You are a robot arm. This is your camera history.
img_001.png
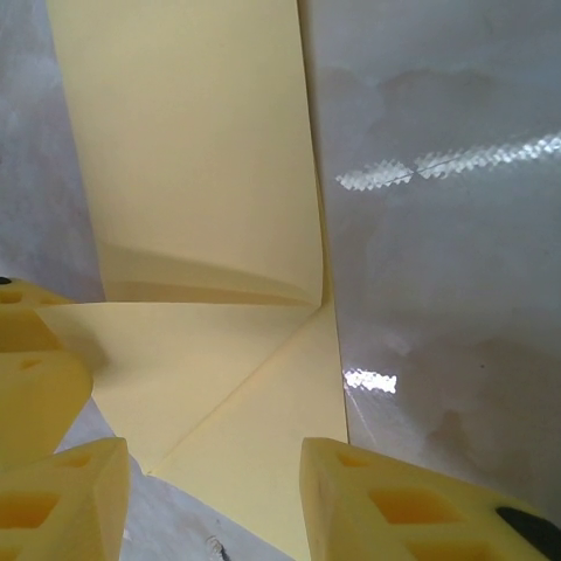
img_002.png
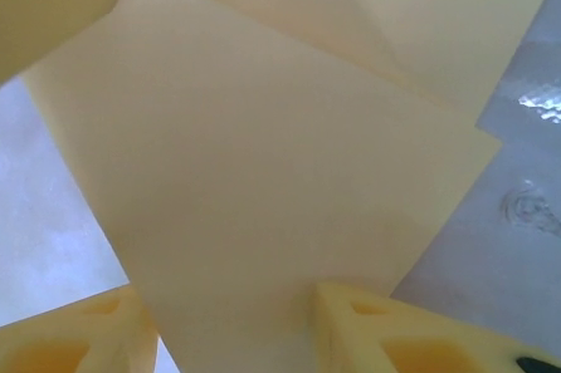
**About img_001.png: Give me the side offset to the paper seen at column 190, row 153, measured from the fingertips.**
0.006m to the left, more or less.

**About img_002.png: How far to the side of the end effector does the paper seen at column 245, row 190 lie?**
Close to 0.002m to the right.

